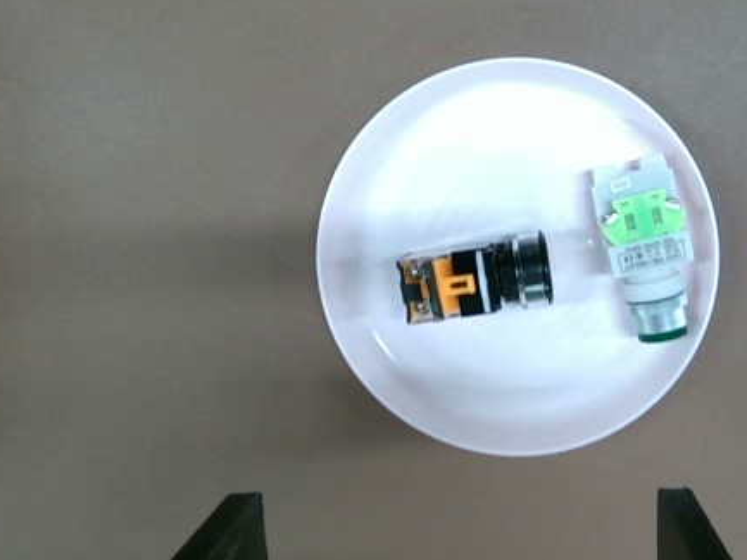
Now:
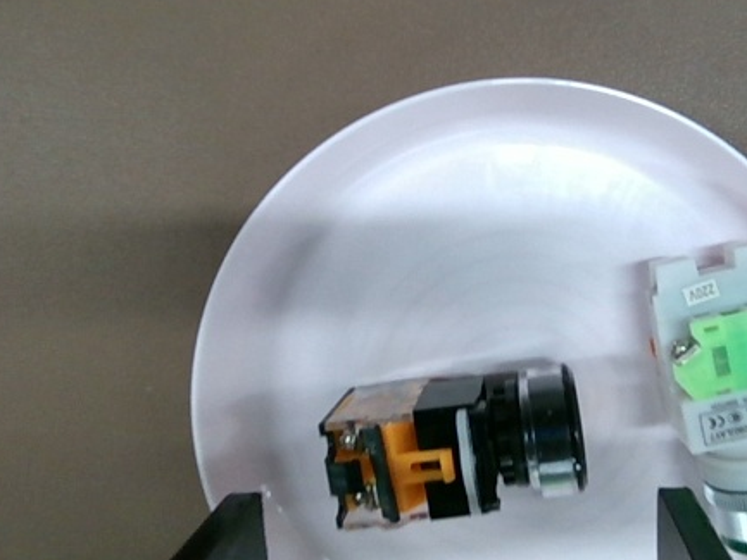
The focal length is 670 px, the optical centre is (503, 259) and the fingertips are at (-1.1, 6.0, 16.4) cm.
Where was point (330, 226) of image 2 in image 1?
[396, 152]
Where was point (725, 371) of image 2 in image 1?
[632, 228]
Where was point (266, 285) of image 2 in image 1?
[359, 189]
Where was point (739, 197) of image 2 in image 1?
[645, 128]
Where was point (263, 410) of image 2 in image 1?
[357, 266]
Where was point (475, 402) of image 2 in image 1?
[486, 247]
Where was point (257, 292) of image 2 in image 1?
[354, 193]
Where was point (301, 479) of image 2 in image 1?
[380, 307]
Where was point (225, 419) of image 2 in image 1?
[335, 272]
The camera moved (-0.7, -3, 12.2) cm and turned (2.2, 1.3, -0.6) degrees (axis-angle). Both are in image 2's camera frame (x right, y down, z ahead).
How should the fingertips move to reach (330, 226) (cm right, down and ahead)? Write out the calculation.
In image 1: (396, 152)
Lens distortion: small
With the camera's turn undone = (396, 152) rotated by (-2.2, -1.3, 0.6) degrees = (382, 177)
Disparity in x = 382 - 330 = 52 px
Pixels from centre = 382 - 503 = -121 px
Depth = (focal length * move right - pixels from centre * move ahead) / disparity = (670 * (-0.7) - (-121) * 12.2) / 52 = (-469 - (-1476.2)) / 52 = 1007.2 / 52 = 19.4 cm
Right of the camera = (x - centre x) * depth / focal length = (330 - 503) * 19.4 / 670 = -5.0 cm
Down from the camera = (y - centre y) * depth / focal length = (226 - 259) * 19.4 / 670 = -1.0 cm
Offset = (right, down, depth) - fingertips = (-5.0, -1.0, 19.4) - (-1.1, 6.0, 16.4) = (-3.9, -7.0, 3.0) cm
Between the fingers? no
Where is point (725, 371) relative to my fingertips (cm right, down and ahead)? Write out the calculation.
In image 1: (632, 228)
Lens distortion: small
With the camera's turn undone = (632, 228) rotated by (-2.2, -1.3, 0.6) degrees = (616, 255)
Disparity in y = 255 - 371 = -116 px
Pixels from centre = 255 - 259 = -4 px
Depth = (focal length * move down - pixels from centre * move ahead) / disparity = (670 * (-3) - (-4) * 12.2) / (-116) = (-2010 - (-48.8)) / (-116) = -1961.2 / (-116) = 16.9 cm
Right of the camera = (x - centre x) * depth / focal length = (725 - 503) * 16.9 / 670 = 5.6 cm
Down from the camera = (y - centre y) * depth / focal length = (371 - 259) * 16.9 / 670 = 2.8 cm
Offset = (right, down, depth) - fingertips = (5.6, 2.8, 16.9) - (-1.1, 6.0, 16.4) = (6.7, -3.2, 0.5) cm
Between the fingers? no
